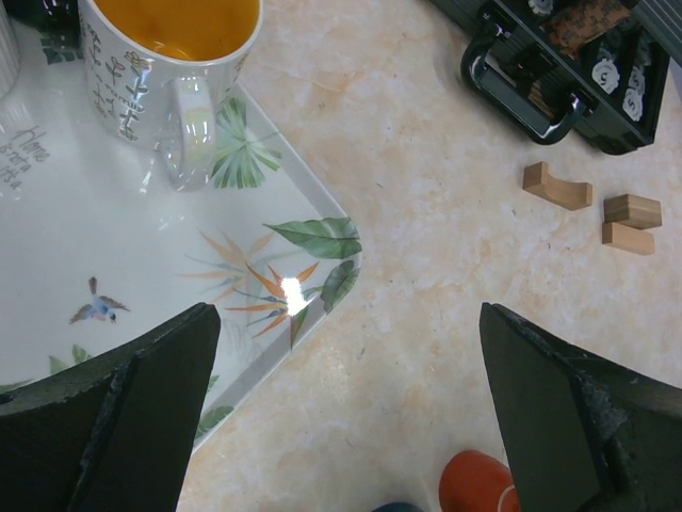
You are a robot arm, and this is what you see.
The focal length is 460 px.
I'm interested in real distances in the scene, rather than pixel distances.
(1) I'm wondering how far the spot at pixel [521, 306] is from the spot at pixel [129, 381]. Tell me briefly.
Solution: Roughly 42.8 cm.
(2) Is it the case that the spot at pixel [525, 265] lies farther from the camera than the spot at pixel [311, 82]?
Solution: yes
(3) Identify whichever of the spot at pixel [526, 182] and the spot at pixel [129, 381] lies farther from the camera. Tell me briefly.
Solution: The spot at pixel [526, 182] is deeper.
